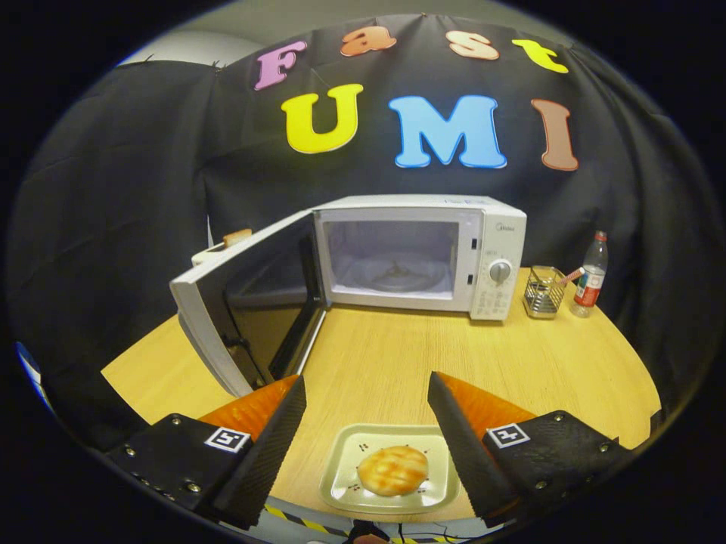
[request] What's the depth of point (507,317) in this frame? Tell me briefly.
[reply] Around 44.3cm.
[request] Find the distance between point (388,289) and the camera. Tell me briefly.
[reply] Approximately 52.0cm.
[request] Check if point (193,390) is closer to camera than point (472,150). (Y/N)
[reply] Y.
